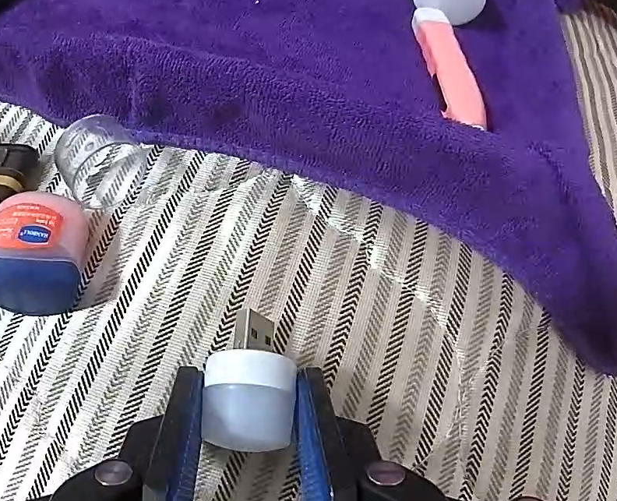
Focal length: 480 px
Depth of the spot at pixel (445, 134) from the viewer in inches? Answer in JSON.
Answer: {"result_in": 5.0}
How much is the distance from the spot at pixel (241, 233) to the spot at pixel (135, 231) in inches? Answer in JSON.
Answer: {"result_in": 1.4}
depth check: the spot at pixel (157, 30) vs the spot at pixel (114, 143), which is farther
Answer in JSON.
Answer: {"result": "spot at pixel (157, 30)"}
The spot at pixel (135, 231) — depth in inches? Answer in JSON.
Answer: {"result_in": 5.8}
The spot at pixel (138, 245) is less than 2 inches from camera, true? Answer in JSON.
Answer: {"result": false}
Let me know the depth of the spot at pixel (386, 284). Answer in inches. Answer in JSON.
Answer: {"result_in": 5.7}
